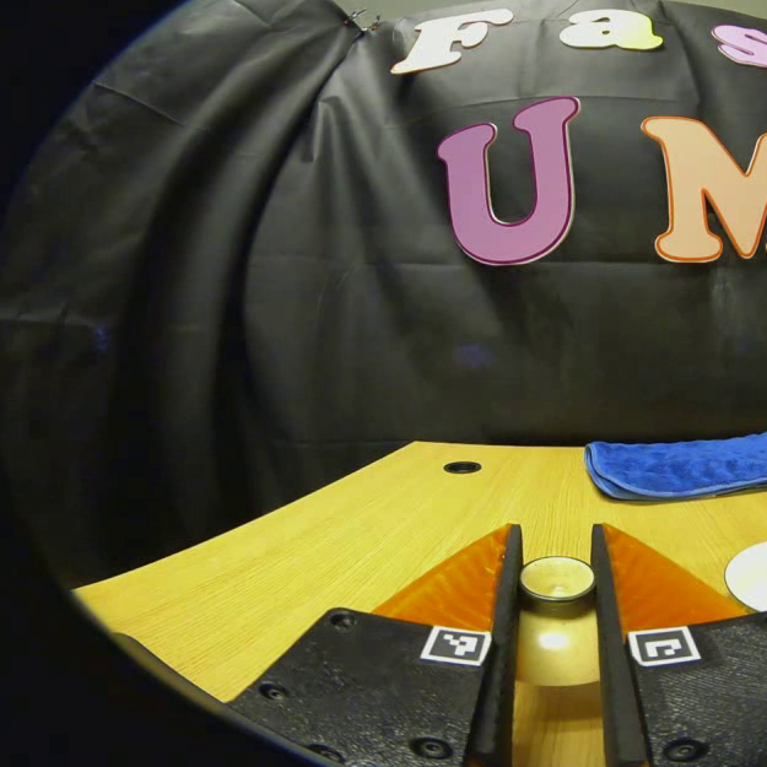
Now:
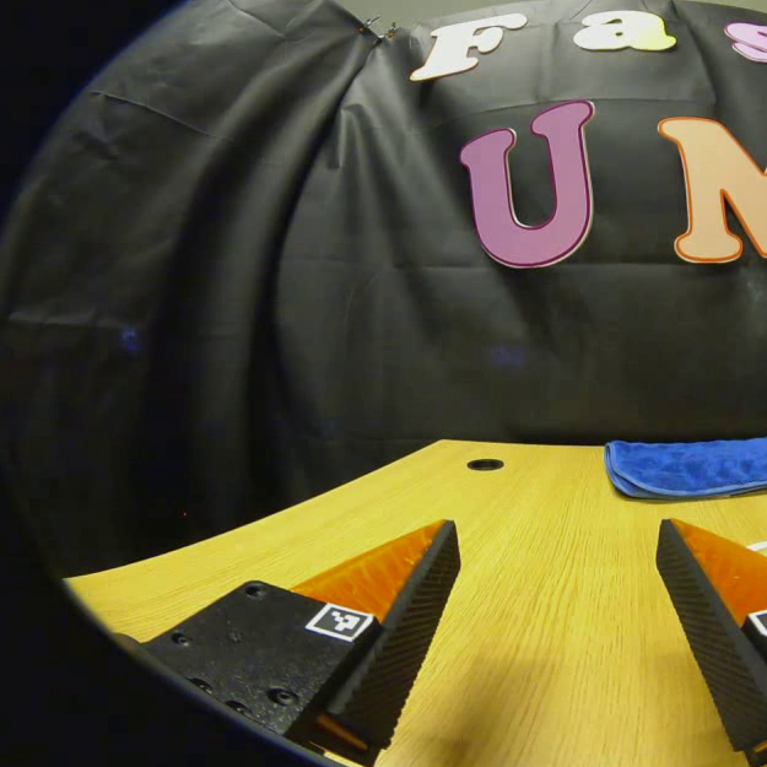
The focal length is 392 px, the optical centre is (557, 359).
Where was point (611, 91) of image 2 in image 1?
[595, 88]
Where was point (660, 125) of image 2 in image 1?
[644, 124]
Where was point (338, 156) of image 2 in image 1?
[312, 149]
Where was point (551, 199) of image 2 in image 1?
[531, 196]
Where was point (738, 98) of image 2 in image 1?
[722, 99]
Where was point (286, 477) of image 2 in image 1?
[256, 481]
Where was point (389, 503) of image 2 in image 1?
[367, 510]
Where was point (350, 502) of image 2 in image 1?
[326, 509]
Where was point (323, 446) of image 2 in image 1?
[292, 448]
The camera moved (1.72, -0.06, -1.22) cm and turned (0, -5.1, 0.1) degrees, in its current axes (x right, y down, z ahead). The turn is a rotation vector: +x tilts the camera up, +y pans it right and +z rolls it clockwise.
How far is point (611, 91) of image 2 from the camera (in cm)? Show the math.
Match in image 1: (595, 88)
Lens distortion: too large to triangulate
Depth by eye: about 56.7 cm
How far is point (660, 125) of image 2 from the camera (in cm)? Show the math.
Match in image 1: (644, 124)
Lens distortion: too large to triangulate
Depth by eye: about 55.0 cm
